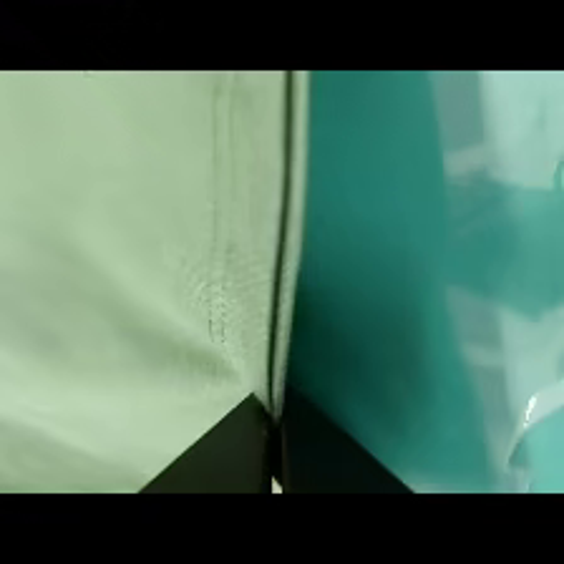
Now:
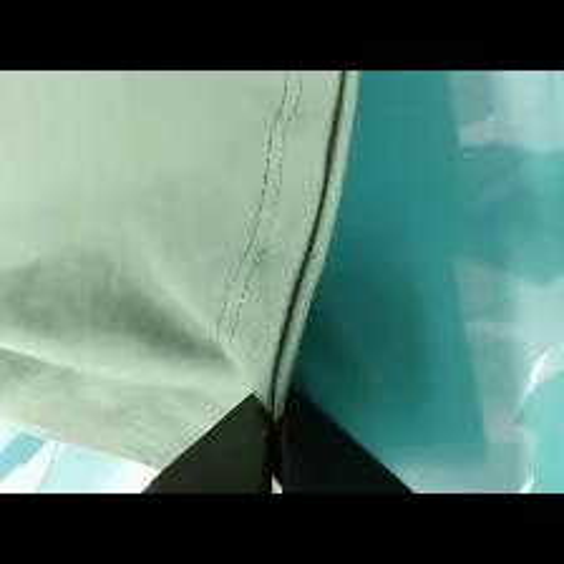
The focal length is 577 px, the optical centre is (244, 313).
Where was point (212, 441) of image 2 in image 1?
on the gripper
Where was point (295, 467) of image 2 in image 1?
on the gripper
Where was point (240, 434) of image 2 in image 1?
on the gripper
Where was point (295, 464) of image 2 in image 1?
on the gripper
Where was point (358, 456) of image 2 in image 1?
on the gripper
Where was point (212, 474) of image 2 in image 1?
on the gripper
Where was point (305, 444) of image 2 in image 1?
on the gripper
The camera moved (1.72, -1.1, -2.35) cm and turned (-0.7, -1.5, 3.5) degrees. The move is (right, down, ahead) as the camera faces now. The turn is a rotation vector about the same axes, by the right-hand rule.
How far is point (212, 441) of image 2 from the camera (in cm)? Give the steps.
In image 1: it moves with the camera, so can't triangulate
Depth by eye ≈ 12.5 cm
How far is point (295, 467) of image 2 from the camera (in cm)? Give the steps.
In image 1: it moves with the camera, so can't triangulate
Depth by eye ≈ 11.4 cm
